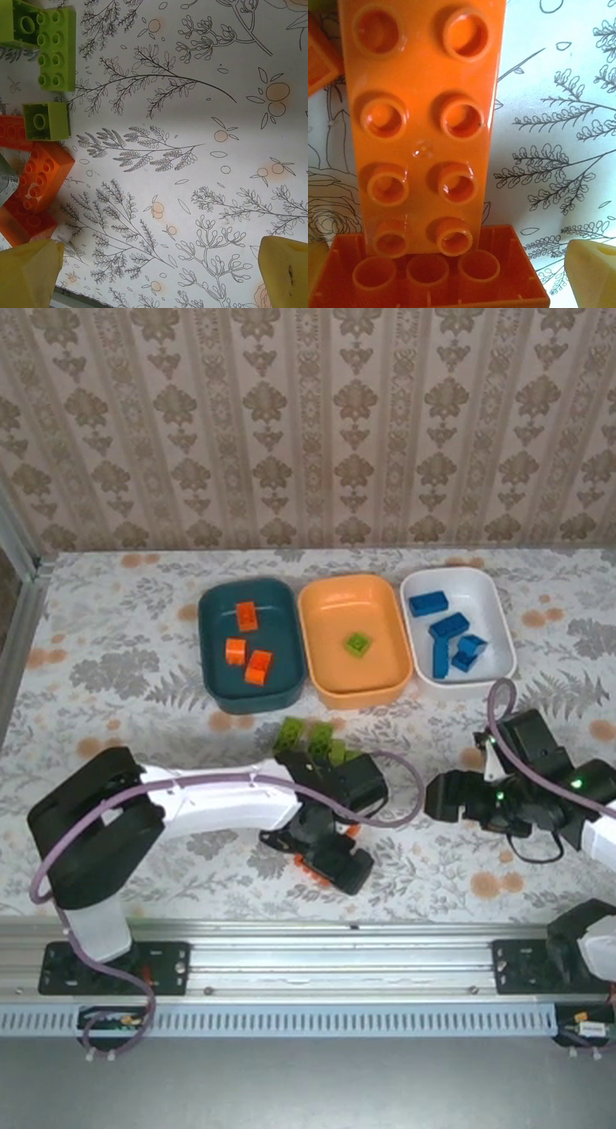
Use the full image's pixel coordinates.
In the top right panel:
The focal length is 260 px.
fingertips → the orange brick @ <427, 290>	2.4 cm.
